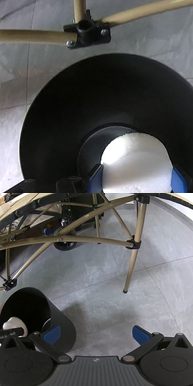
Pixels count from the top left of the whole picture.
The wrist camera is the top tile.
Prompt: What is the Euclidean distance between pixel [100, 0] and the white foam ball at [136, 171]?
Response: 67.4 cm.

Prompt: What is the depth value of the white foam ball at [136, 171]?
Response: 12.7 cm.

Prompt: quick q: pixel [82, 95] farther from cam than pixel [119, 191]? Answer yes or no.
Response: Yes.

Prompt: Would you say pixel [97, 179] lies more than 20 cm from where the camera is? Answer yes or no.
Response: No.

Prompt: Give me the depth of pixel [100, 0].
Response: 67.3 cm.

